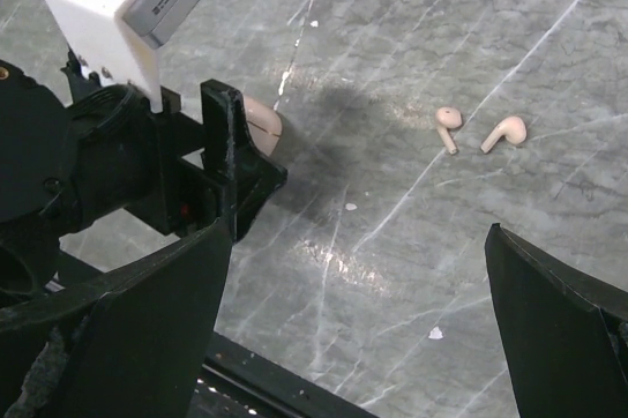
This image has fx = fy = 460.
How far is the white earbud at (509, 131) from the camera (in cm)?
28.3
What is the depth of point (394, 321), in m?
0.320
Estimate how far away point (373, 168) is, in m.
0.329
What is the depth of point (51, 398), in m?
0.069
